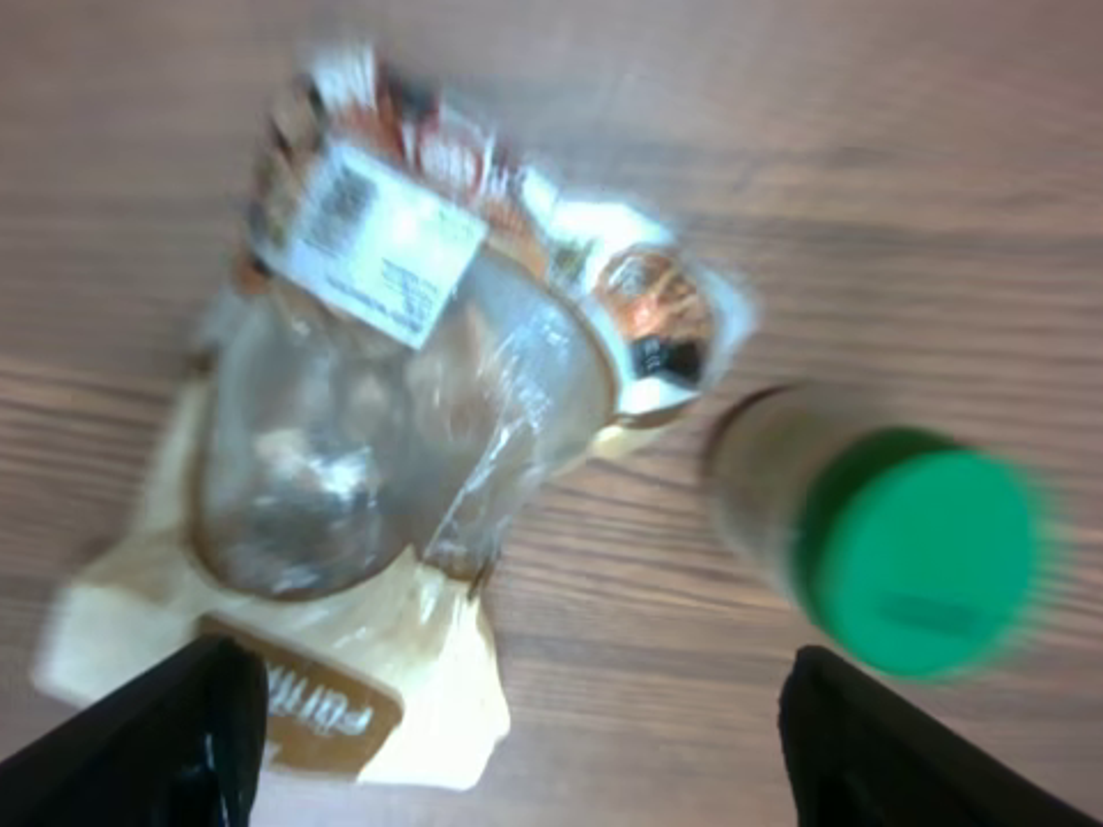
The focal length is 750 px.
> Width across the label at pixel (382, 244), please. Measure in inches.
Around 1.9 inches.
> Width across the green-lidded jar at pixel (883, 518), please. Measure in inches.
Around 2.4 inches.
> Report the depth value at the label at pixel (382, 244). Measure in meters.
Around 0.205 meters.
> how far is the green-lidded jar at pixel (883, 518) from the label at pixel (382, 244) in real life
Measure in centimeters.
Around 15.1 centimeters.
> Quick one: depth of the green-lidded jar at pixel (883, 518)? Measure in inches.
Around 7.6 inches.
